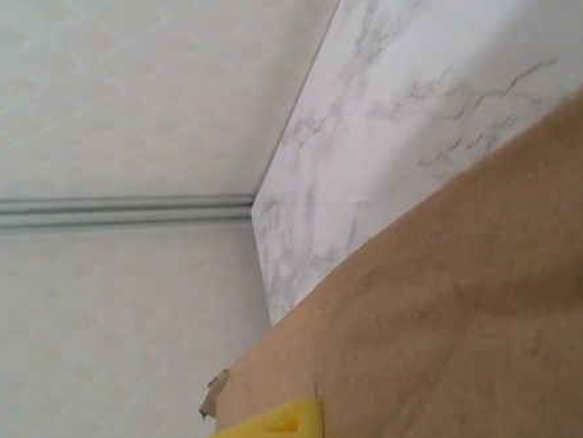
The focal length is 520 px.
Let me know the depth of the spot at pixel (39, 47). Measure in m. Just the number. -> 0.471
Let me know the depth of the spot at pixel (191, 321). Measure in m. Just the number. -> 0.712
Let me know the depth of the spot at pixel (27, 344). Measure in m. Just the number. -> 0.642
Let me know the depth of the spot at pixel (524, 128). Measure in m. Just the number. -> 0.254
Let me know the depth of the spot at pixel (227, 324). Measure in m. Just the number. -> 0.722
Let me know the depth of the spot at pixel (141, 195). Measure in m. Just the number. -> 0.744
